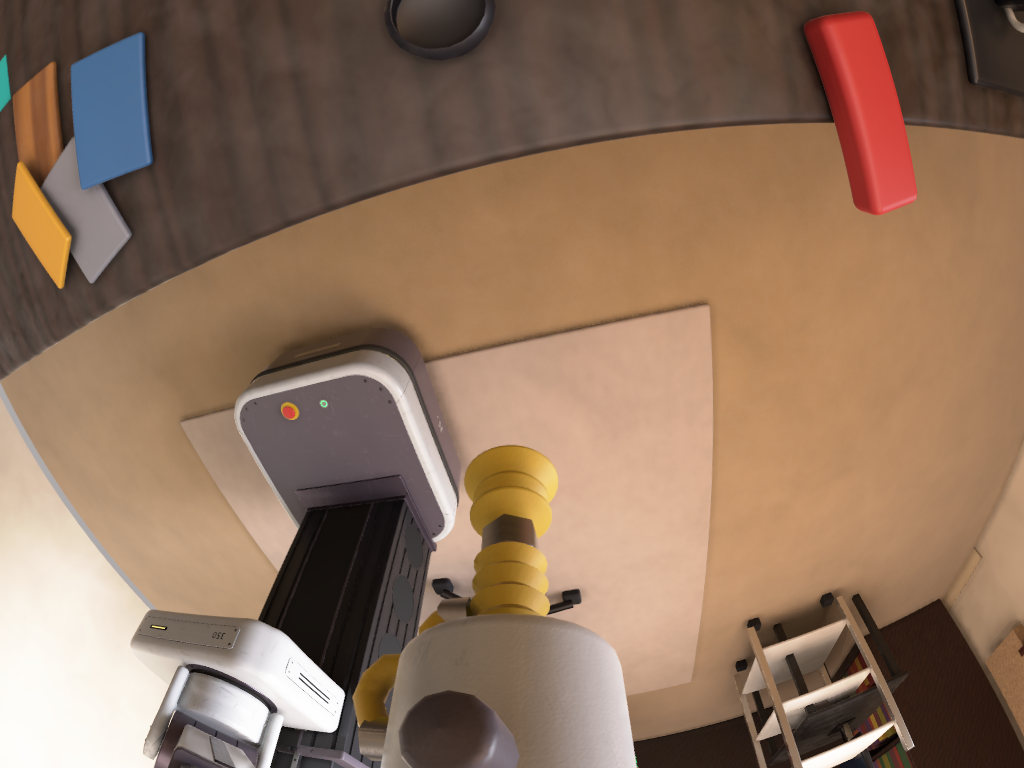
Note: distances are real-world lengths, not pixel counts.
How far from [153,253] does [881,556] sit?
2760 millimetres

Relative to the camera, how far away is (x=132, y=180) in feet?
0.982

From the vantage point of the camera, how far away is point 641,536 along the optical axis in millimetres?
1517

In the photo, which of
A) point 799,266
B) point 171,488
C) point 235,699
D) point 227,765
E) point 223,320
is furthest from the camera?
point 171,488

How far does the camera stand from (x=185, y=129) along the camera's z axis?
28.4 cm

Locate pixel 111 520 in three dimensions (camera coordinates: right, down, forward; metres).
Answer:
(-1.959, 0.668, 1.622)

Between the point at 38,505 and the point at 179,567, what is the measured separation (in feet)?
2.932

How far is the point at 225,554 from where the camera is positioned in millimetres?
1654

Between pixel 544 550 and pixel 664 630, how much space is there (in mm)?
833

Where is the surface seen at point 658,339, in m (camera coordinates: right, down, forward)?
(0.382, -0.116, 1.174)

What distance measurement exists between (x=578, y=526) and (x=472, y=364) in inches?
26.53

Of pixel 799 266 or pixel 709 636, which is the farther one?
pixel 709 636

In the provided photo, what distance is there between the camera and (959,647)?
1.671m

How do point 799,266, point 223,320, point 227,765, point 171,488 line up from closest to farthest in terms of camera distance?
1. point 227,765
2. point 799,266
3. point 223,320
4. point 171,488

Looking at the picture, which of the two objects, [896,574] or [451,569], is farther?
[896,574]

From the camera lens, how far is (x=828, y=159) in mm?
938

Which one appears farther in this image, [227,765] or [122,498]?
[122,498]

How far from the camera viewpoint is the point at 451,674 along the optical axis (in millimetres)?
56

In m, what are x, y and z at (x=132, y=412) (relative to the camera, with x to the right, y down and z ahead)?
(-1.396, 0.105, 1.320)

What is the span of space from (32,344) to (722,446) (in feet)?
5.369

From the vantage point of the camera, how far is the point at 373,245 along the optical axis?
1.079 metres

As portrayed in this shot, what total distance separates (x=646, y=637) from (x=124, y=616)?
9.306 feet

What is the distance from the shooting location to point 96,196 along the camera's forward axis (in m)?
0.290
